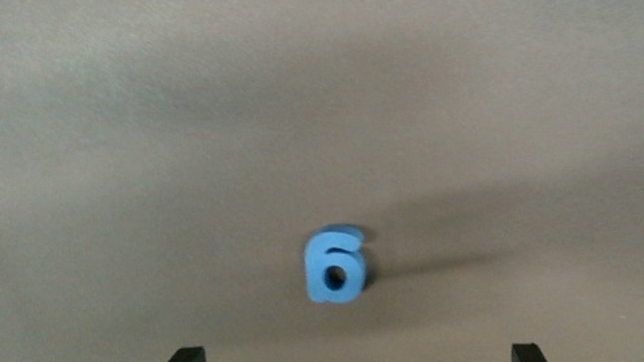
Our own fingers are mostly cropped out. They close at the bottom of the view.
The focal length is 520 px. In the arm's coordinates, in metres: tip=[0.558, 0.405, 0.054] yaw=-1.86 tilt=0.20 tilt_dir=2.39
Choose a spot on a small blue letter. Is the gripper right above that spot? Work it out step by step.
Small blue letter: pixel (336, 273)
Spot straight below the gripper: (379, 265)
Error right in the picture: about -0.019 m
Error up in the picture: about -0.004 m
Picture right, in the arm's axes = (cos(yaw), sin(yaw)) = (cos(-1.86), sin(-1.86)) = (-0.285, -0.958)
Picture up, in the arm's axes = (-sin(yaw), cos(yaw)) = (0.958, -0.285)
Move = error right * picture right + error up * picture up = -0.019 * (-0.285, -0.958) + (-0.004) * (0.958, -0.285) = (0.002, 0.019) m
Target = tip + move = (0.558, 0.405) + (0.002, 0.019) = (0.560, 0.424) m
Distance to move = sqrt(0.002^2 + 0.019^2) = 0.019 m
Lined up (within 0.02 m)? 0.019 < 0.02, so yes
